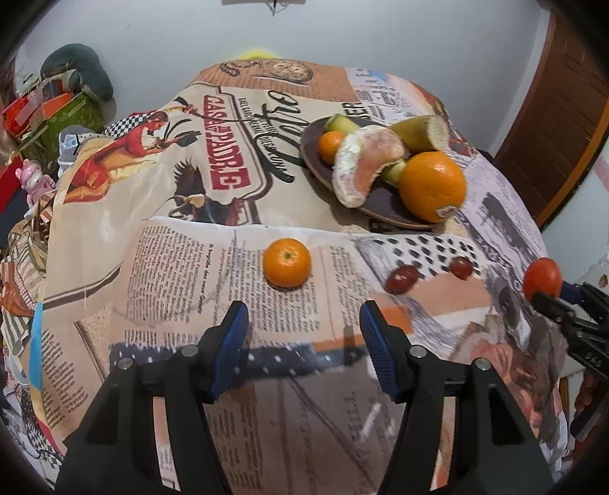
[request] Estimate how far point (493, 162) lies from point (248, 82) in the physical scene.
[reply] I'd say 2278 mm.
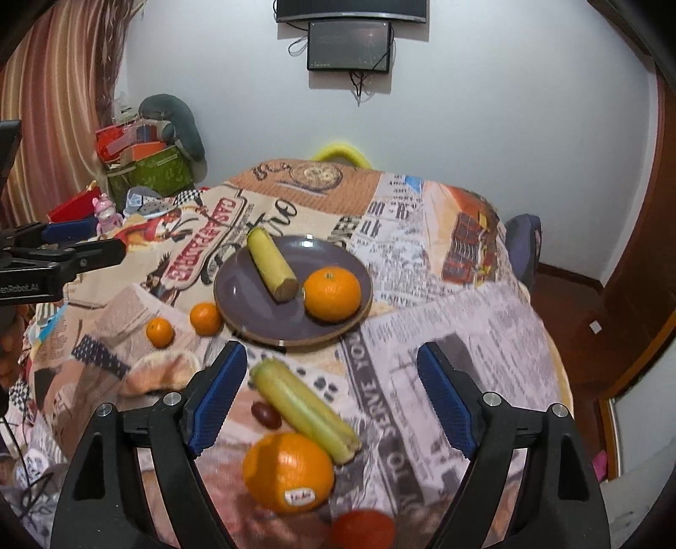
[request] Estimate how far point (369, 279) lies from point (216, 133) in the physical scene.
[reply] I'd say 1514 mm.
